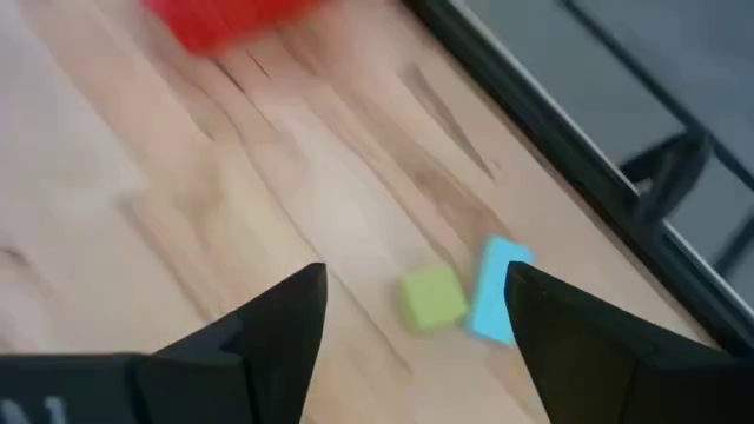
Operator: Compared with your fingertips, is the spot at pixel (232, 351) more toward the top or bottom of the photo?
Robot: Bottom.
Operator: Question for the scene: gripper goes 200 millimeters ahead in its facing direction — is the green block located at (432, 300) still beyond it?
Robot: No.
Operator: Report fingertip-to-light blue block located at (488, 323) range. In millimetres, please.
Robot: About 133 millimeters.
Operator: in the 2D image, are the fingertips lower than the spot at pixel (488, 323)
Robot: No.
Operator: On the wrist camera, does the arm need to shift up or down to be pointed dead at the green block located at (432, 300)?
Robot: Down.
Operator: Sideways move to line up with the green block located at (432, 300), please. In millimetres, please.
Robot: Right by 19 millimeters.
